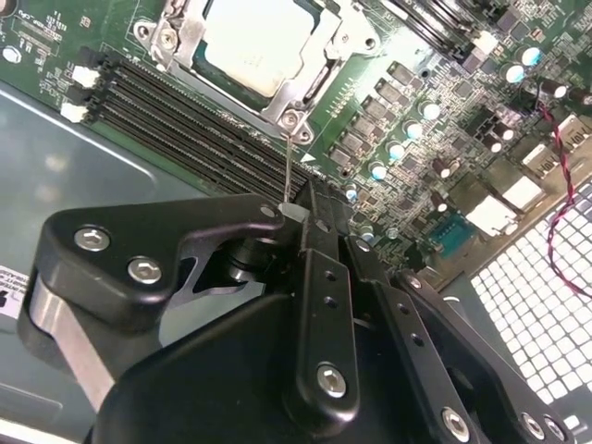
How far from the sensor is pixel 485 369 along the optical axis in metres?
0.090

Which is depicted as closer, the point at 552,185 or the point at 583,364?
the point at 583,364

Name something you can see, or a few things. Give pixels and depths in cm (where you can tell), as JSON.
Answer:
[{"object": "thin wire cpu locking lever", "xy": [289, 157]}, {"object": "cpu cover", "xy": [182, 42], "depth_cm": 17.1}]

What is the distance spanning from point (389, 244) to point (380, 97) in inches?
3.73

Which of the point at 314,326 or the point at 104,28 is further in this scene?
the point at 104,28

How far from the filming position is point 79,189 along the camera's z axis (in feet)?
0.659

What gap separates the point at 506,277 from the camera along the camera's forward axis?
18.4 cm

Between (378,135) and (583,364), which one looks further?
(378,135)

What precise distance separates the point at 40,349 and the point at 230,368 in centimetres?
4.5

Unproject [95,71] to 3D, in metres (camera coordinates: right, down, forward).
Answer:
(-0.094, -0.071, 0.173)

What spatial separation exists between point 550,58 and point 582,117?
0.034 m

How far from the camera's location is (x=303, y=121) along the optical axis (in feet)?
0.633

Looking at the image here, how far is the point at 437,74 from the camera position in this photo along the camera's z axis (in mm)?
182

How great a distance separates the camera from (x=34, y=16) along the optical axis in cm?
17.3

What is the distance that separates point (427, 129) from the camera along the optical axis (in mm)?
197

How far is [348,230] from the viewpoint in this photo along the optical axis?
0.132 m

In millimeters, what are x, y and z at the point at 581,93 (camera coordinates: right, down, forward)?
(142, -63, 180)

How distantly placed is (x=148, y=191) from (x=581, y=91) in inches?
9.06
